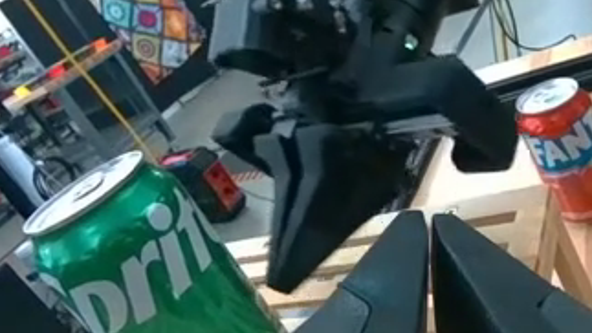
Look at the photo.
<question>Which of the surface at (217,214) and the surface at (462,130) is at the front, depth-wise?</question>
<answer>The surface at (462,130).</answer>
<question>How far off is the surface at (486,134) from whoever took this picture?</question>
<answer>0.24 m.</answer>
<question>Is the surface at (473,139) out past 0.4 m from the camera?</question>
<answer>Nope.</answer>
<question>farther from camera: the surface at (209,187) than the surface at (66,15)?</question>
<answer>Nope.</answer>
<question>What is the depth value of the surface at (24,189)?</question>
<answer>3.36 m.</answer>
<question>What's the spatial distance between the surface at (24,189) and the surface at (486,134)?</question>
<answer>3.47 m.</answer>
